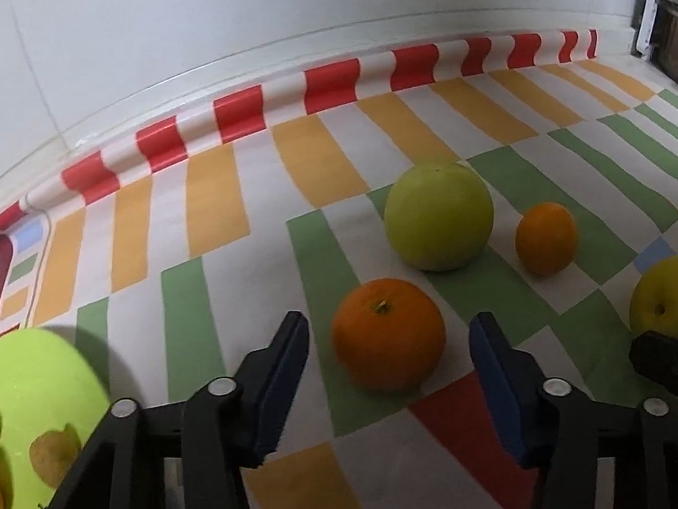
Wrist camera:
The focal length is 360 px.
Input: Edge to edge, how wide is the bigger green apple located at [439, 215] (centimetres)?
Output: 5
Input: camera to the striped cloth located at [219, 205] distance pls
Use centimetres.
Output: 20
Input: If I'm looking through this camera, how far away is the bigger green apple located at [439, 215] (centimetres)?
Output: 14
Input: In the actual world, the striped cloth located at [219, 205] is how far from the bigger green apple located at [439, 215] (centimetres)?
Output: 14
